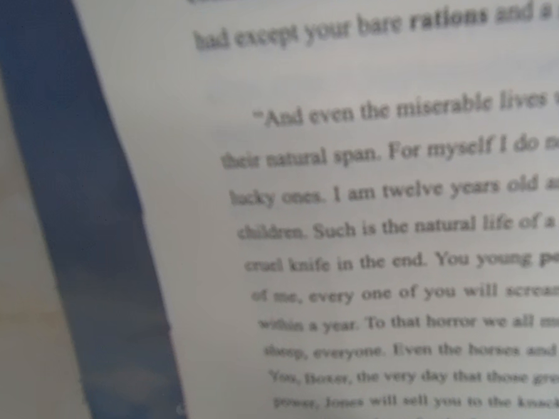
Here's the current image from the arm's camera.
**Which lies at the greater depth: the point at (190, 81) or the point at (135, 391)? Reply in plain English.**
Of the point at (190, 81) and the point at (135, 391), the more distant from the viewpoint is the point at (135, 391).

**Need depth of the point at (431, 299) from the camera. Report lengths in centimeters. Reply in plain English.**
The image puts the point at (431, 299) at a depth of 7.8 centimetres.

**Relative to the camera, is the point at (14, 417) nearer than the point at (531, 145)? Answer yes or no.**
no

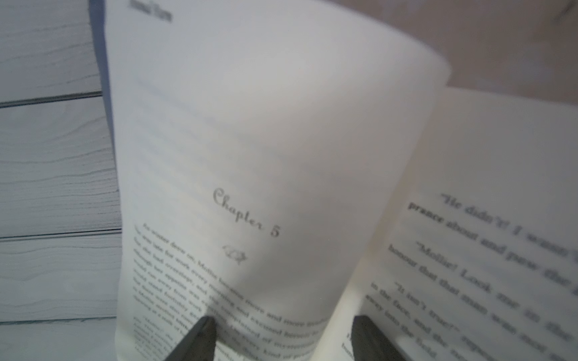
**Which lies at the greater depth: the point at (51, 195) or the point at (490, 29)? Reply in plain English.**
Of the point at (51, 195) and the point at (490, 29), the more distant from the viewpoint is the point at (51, 195).

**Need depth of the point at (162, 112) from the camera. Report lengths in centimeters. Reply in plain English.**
The image puts the point at (162, 112) at a depth of 7.0 centimetres.

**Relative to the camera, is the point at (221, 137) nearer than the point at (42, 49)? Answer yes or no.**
yes

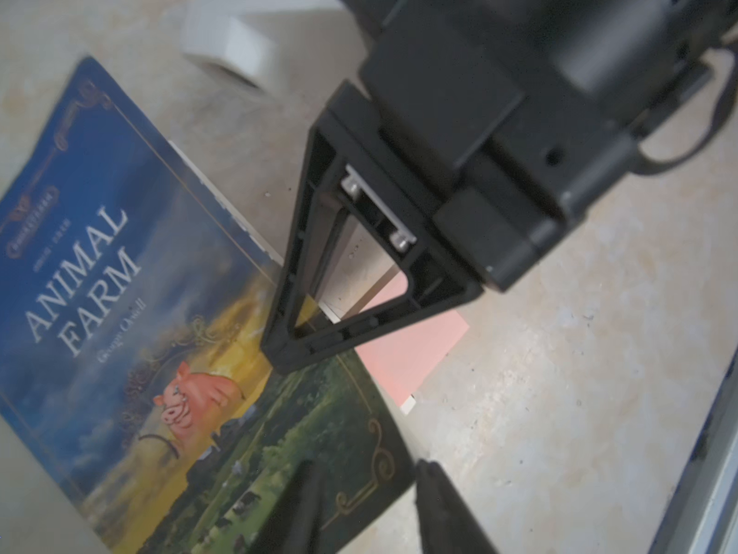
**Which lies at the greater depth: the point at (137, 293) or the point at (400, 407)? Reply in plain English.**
Of the point at (137, 293) and the point at (400, 407), the more distant from the viewpoint is the point at (400, 407).

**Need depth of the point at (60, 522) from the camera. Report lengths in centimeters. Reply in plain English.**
The image puts the point at (60, 522) at a depth of 13.0 centimetres.

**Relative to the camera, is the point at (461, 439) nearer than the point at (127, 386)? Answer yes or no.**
no

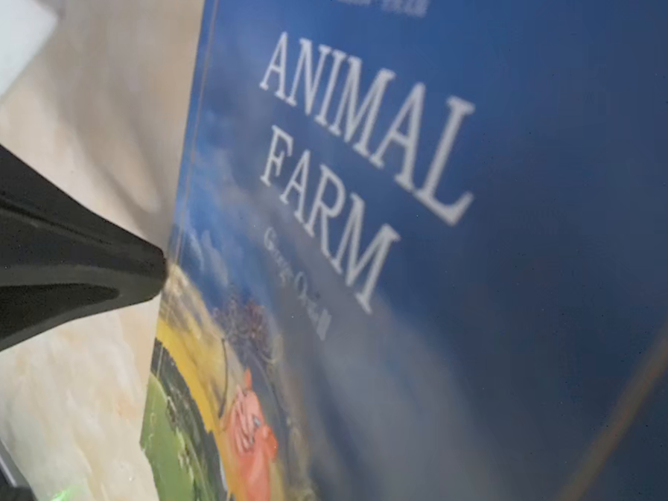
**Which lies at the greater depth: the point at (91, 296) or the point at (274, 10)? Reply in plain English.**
Of the point at (91, 296) and the point at (274, 10), the more distant from the viewpoint is the point at (91, 296).

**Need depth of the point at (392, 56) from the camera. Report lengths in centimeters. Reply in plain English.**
The image puts the point at (392, 56) at a depth of 10.2 centimetres.

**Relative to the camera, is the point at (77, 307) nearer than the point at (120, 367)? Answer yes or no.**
yes

